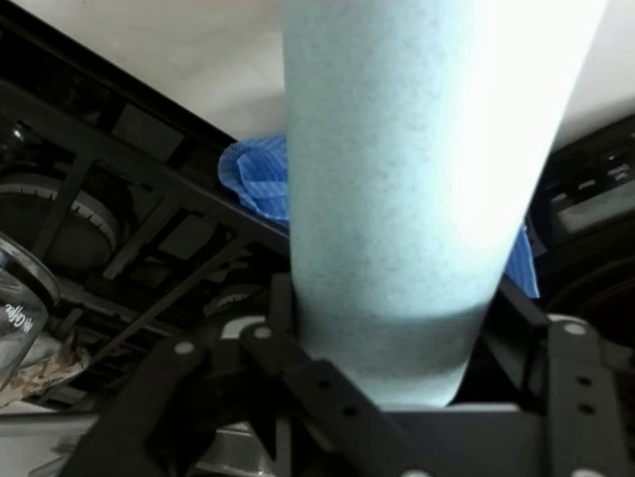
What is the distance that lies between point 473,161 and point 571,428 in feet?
0.169

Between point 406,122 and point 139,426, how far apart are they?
0.248ft

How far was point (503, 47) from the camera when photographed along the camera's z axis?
0.282 feet

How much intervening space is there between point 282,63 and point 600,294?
193 millimetres

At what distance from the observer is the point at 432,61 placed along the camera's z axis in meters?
0.087

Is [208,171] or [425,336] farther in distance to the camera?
[208,171]

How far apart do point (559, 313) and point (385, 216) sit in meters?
0.190

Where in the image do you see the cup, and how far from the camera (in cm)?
[401,165], 10.0 cm

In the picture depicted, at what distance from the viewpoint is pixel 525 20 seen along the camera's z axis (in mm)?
83

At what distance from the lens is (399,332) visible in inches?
5.07

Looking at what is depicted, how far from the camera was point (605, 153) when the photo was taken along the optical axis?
0.750 ft

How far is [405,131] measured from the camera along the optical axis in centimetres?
9.5

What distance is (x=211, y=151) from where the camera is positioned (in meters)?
0.287

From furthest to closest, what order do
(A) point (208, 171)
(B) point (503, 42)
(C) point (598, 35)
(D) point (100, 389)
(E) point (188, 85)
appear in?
(D) point (100, 389), (A) point (208, 171), (E) point (188, 85), (C) point (598, 35), (B) point (503, 42)

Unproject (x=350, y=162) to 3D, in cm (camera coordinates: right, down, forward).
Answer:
(0.7, -1.6, 10.4)

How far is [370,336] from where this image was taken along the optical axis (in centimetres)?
13.1

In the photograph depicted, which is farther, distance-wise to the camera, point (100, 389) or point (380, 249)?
point (100, 389)

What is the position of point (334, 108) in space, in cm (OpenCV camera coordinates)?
(0.3, -2.6, 9.9)
